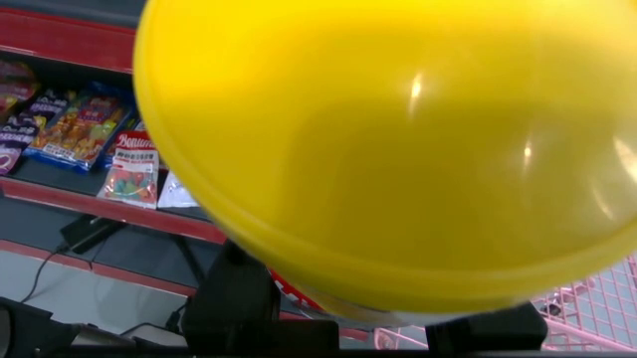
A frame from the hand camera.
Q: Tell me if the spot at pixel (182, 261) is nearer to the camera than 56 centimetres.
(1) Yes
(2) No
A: (2) No
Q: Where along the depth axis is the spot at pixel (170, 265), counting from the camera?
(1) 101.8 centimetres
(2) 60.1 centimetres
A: (1) 101.8 centimetres
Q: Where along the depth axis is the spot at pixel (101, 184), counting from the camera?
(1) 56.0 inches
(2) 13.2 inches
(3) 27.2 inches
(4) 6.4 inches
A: (3) 27.2 inches
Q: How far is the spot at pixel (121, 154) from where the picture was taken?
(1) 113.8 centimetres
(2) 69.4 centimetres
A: (2) 69.4 centimetres
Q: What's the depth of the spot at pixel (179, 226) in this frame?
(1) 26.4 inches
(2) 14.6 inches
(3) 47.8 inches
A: (1) 26.4 inches
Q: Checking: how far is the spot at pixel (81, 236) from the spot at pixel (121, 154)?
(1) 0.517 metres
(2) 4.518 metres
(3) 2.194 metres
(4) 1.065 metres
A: (1) 0.517 metres
